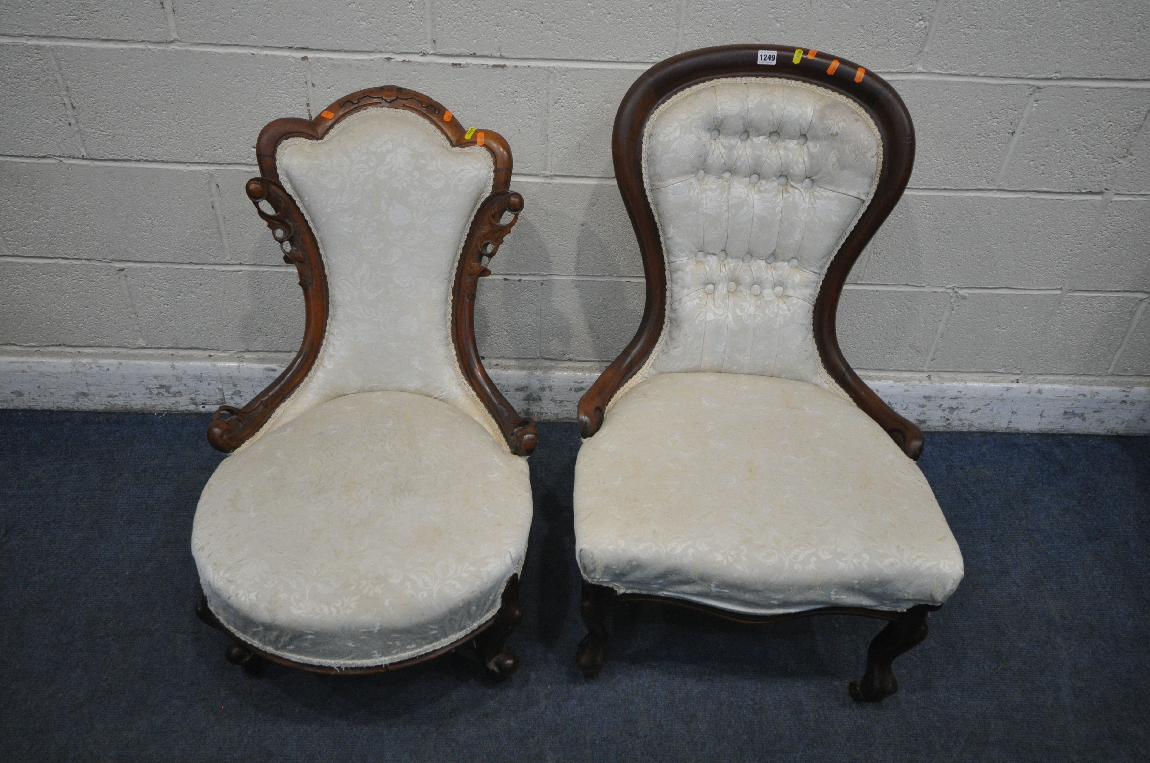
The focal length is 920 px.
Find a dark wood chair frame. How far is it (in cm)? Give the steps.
Position in the image: (825, 302)
Endpoints: (756, 45), (765, 620)
Size in the image = √((765 − 756)² + (620 − 45)²) = 575 px
True size ≈ 82.1 cm
Distance from the camera = focal length × true size / size in the image = 920 × 82.1 / 575 = 131.4 cm
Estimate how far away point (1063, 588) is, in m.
1.540
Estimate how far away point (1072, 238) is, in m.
1.668
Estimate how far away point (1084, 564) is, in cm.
158.8
